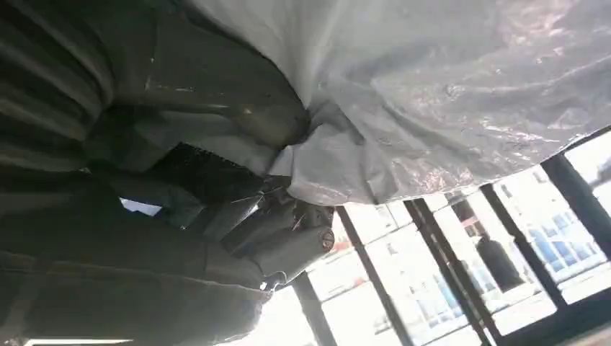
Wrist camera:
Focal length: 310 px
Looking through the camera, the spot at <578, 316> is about 1.78 m away.
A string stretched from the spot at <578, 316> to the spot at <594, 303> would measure 0.11 m.
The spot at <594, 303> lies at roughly 1.78 m from the camera.
